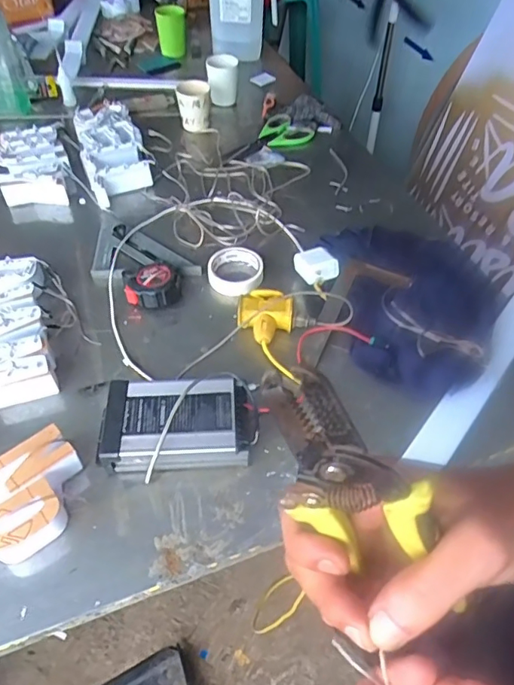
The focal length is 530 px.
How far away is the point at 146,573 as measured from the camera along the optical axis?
587mm

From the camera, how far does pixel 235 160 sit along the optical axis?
1177mm

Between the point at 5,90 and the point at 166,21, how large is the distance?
54.6cm

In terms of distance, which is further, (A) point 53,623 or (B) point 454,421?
(B) point 454,421

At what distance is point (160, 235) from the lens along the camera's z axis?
98.0cm

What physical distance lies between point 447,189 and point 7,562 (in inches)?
66.45

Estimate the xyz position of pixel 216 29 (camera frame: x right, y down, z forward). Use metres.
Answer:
(-0.117, -0.916, 1.584)

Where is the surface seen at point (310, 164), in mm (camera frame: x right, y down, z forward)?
(114, -381, 1148)

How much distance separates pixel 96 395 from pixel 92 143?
0.643 metres

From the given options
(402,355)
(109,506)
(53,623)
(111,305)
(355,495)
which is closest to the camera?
(355,495)

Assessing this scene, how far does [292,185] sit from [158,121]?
18.63 inches

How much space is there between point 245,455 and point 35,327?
36.9 cm

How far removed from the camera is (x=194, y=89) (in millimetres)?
1215

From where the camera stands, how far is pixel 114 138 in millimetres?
1166

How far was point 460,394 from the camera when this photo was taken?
0.718m

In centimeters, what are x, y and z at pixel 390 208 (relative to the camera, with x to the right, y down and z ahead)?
(26.6, -26.7, 106.0)

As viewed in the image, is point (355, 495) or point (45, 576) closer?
point (355, 495)

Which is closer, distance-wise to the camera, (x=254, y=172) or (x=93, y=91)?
(x=254, y=172)

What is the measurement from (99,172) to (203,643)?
105.3 centimetres

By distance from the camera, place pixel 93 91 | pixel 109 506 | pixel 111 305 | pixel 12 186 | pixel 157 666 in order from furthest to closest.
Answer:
1. pixel 93 91
2. pixel 157 666
3. pixel 12 186
4. pixel 111 305
5. pixel 109 506

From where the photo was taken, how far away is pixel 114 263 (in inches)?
36.41

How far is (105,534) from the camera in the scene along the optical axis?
0.614 metres

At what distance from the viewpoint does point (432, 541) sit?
0.715 feet
